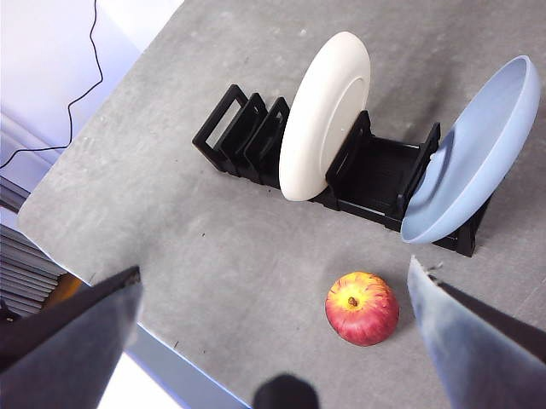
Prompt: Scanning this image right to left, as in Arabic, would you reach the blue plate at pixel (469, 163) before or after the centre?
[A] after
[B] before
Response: [B]

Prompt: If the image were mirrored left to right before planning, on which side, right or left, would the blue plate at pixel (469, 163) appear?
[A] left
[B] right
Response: [A]

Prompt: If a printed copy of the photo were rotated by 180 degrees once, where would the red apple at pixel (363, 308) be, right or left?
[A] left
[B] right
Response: [A]

